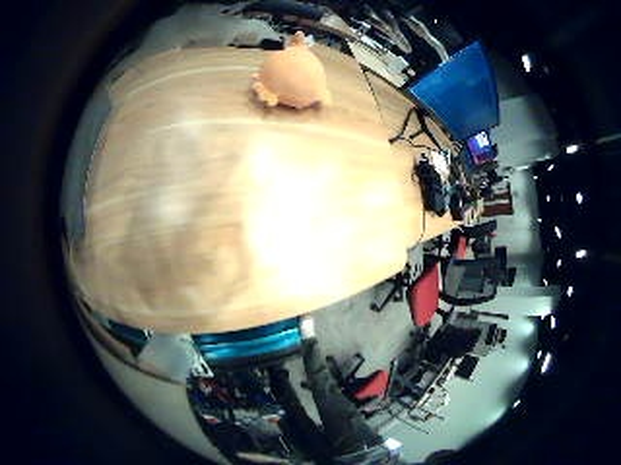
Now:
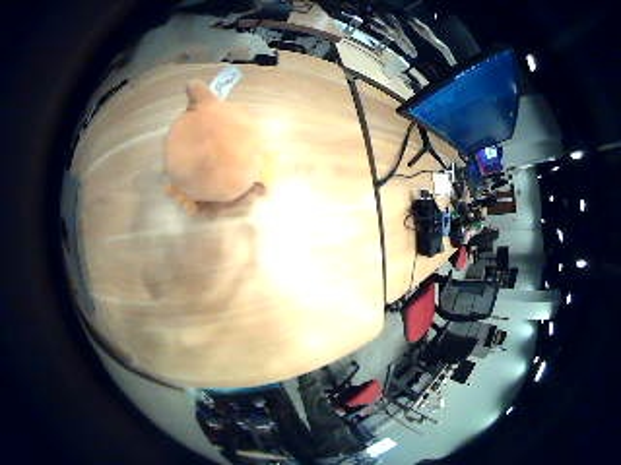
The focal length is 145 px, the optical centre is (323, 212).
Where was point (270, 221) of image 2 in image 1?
[321, 132]
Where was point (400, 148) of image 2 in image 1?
[403, 123]
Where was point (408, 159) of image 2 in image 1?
[410, 133]
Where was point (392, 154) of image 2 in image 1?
[397, 126]
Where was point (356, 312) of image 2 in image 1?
[385, 229]
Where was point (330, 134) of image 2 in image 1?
[356, 96]
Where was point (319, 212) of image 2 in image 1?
[353, 137]
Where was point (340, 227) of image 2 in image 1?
[368, 152]
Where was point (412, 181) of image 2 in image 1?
[414, 149]
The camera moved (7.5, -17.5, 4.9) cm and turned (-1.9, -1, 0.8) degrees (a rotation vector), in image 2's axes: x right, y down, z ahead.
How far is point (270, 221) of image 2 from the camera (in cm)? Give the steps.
Match in image 1: (321, 132)
Lens distortion: too large to triangulate
Depth by eye ≈ 20.2 cm
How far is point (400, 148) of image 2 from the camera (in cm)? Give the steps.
Match in image 1: (403, 123)
Lens distortion: too large to triangulate
Depth by eye ≈ 43.8 cm
